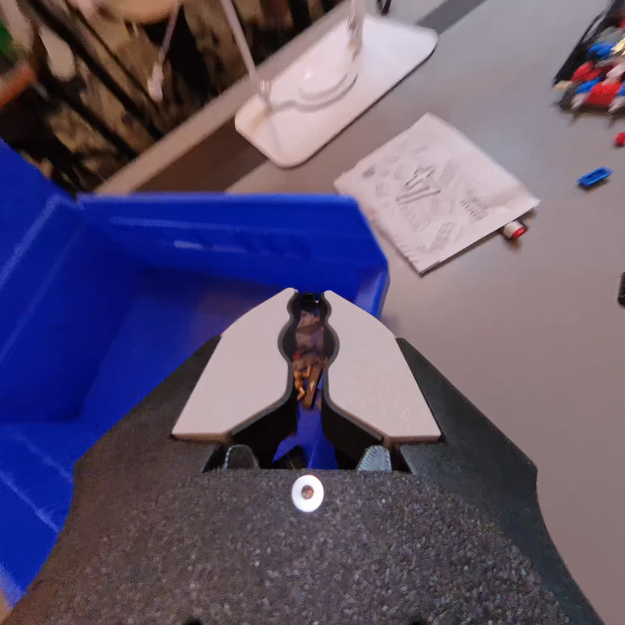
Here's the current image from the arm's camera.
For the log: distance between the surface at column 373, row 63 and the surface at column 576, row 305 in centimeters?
34.0

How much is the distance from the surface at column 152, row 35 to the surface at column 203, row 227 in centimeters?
227.8

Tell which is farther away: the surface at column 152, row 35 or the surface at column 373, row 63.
surface at column 152, row 35

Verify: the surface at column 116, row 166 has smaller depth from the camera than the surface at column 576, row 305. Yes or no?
No

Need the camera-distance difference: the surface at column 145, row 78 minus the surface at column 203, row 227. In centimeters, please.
220.4

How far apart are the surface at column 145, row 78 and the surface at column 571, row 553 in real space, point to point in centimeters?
360.7

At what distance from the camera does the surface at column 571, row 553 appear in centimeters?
13.4

